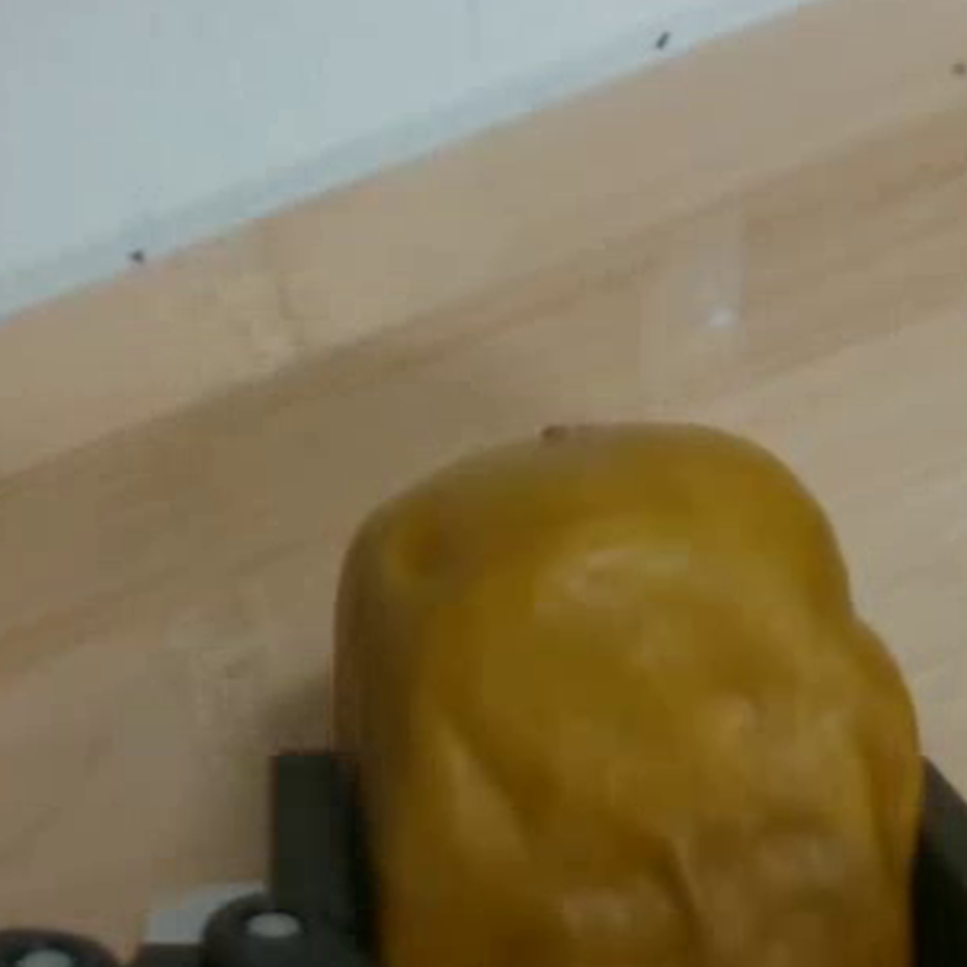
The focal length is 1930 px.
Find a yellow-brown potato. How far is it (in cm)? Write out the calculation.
Position in the image: (632, 770)
Edges: (363, 787), (920, 787)
Span in the image = 920 - 363 = 557 px
Physical span ≈ 4.4 cm
Depth = focal length · physical span / span in the image = 1930 · 4.4 / 557 = 15.2 cm
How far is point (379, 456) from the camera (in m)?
0.246
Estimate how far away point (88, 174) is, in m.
0.260
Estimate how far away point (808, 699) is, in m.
0.152
